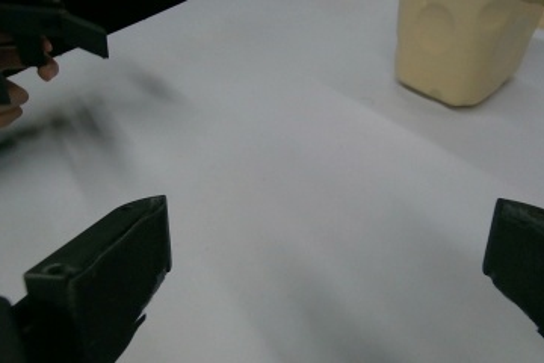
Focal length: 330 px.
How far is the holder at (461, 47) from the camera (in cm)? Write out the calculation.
True span ≈ 9.4 cm
Edge pixels: (396, 53), (523, 53)
Apparent span = 523 − 396 = 127 px
Distance = focal length × true span / apparent span = 330 × 9.4 / 127 = 24.4 cm
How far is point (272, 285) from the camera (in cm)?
19.6
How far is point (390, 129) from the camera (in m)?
0.263
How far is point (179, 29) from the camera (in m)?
0.452
